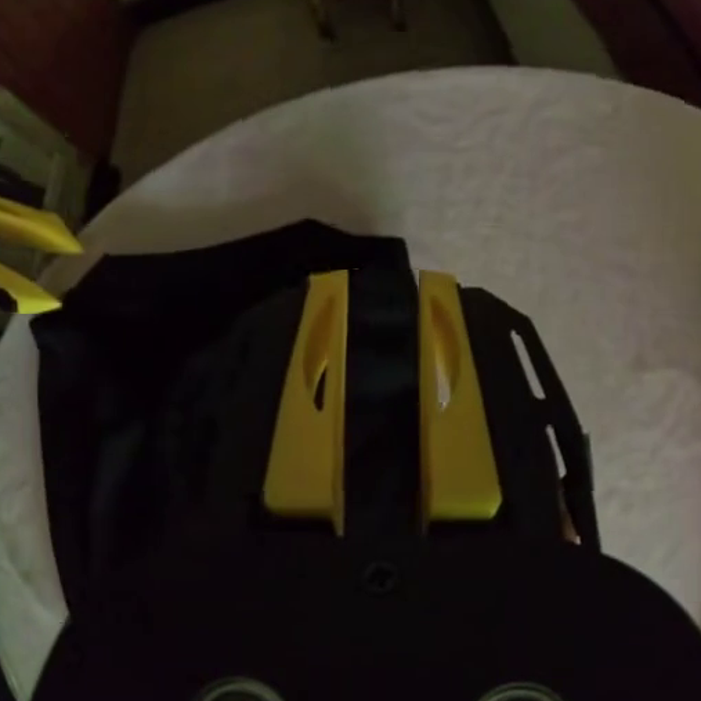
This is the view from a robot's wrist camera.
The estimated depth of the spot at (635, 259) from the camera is 21.9 centimetres.
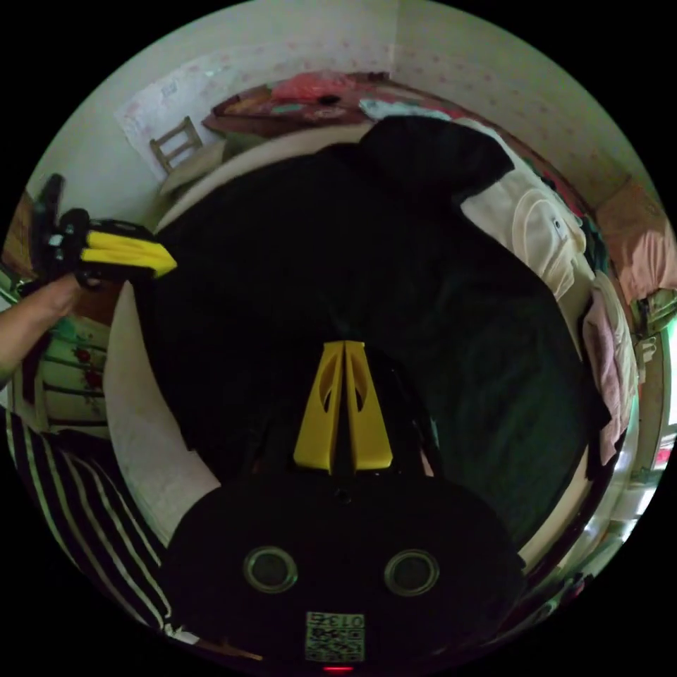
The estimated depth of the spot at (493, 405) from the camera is 18.8 centimetres.
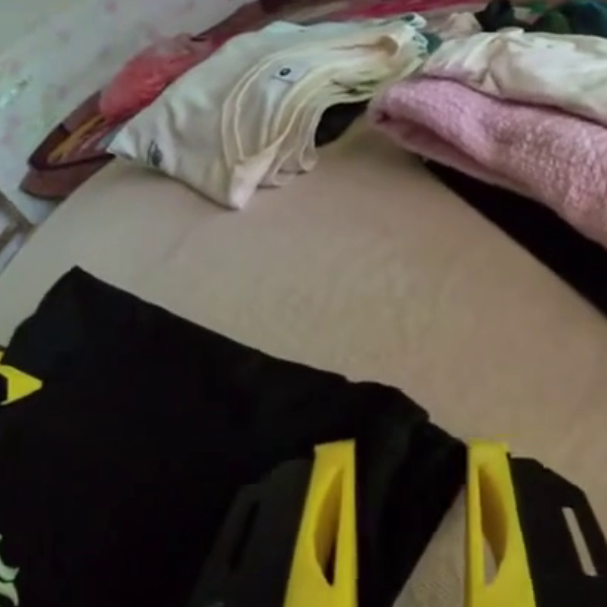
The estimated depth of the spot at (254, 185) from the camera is 44.2 centimetres.
